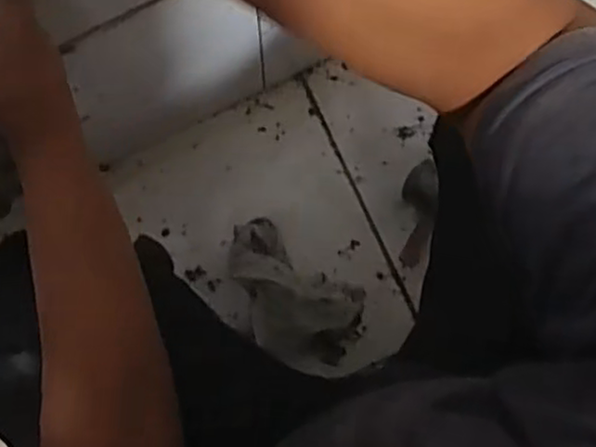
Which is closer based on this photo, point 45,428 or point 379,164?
point 45,428

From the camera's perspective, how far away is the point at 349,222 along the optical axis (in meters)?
0.86

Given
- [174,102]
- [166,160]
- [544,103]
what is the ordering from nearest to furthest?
[544,103] < [174,102] < [166,160]

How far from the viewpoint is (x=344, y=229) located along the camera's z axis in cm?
85.8

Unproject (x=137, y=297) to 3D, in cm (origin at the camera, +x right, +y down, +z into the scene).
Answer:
(-10.1, 4.6, 43.9)

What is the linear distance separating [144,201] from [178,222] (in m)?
0.05

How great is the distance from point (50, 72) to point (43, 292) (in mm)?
132

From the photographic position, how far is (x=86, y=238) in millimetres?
417

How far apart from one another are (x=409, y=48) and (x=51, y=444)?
30.3 cm

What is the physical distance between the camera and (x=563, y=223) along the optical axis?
0.882 ft

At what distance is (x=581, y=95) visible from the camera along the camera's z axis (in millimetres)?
282

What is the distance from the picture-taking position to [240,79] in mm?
767

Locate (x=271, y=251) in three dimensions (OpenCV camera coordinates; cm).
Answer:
(-3.2, 3.3, 83.0)

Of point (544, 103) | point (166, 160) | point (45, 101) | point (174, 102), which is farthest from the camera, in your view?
point (166, 160)

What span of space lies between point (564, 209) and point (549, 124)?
3.9 cm

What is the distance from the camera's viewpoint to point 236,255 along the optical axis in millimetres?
804

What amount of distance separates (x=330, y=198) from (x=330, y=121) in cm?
9.8

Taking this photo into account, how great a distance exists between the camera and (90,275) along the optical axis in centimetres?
41.9

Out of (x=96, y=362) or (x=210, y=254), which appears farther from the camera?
(x=210, y=254)

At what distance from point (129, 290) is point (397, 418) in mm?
178

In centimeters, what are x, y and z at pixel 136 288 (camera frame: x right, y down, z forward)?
(-10.2, 4.1, 43.9)

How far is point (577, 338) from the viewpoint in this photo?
0.27 m

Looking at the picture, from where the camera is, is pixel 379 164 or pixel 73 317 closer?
pixel 73 317
